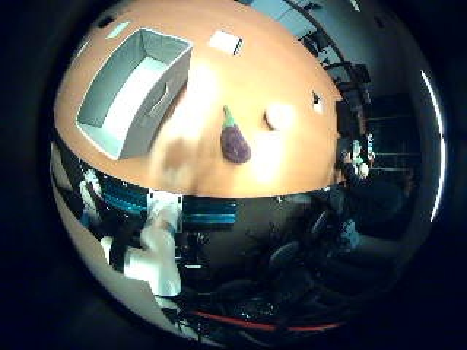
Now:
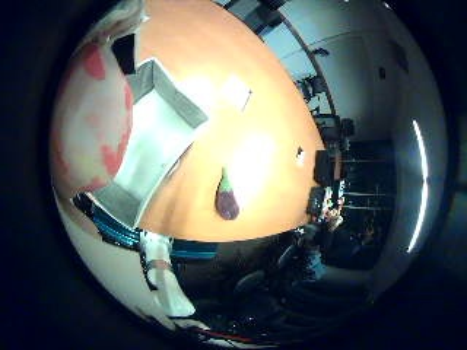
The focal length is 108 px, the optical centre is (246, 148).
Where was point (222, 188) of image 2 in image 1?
[225, 125]
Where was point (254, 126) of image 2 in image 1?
[252, 67]
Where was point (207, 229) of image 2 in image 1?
[217, 181]
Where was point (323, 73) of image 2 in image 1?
[322, 26]
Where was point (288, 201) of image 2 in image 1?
[312, 153]
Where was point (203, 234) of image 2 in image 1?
[213, 187]
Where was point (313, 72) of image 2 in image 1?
[311, 27]
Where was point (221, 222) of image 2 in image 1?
[231, 170]
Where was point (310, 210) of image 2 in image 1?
[340, 165]
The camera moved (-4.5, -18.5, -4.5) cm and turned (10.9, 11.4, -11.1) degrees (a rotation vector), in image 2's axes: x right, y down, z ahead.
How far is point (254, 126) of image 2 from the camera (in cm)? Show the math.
Match in image 1: (252, 67)
Lens distortion: too large to triangulate
Estimated depth ≈ 58.1 cm
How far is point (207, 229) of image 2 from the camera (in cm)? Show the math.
Match in image 1: (217, 181)
Lens distortion: too large to triangulate
Estimated depth ≈ 38.3 cm
